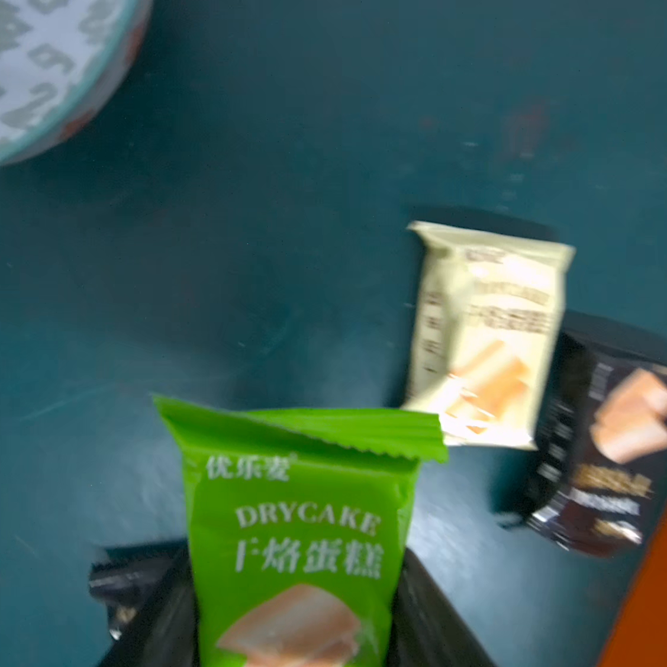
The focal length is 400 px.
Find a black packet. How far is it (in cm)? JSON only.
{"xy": [614, 418], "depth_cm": 14.3}
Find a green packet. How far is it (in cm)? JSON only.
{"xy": [298, 479], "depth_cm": 6.8}
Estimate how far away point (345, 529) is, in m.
0.07
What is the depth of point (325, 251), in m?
0.14
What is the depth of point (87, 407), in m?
0.14
